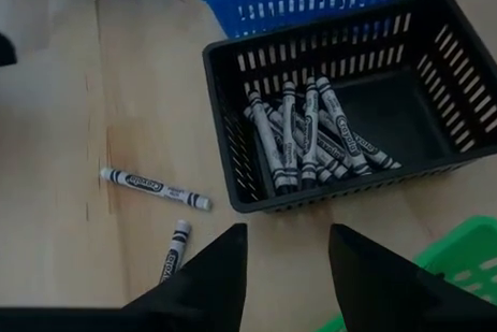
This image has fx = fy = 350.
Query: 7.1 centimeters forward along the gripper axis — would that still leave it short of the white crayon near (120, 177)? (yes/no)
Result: yes
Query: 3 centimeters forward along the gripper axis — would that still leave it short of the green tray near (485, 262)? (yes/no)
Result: yes
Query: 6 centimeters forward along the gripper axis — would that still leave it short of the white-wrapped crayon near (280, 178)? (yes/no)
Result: yes
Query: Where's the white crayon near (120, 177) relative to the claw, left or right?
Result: left
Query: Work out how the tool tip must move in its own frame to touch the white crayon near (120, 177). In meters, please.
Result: 0.107 meters to the left, 0.024 meters down, 0.129 meters forward
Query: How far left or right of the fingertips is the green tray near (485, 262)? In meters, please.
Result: 0.097 meters to the right
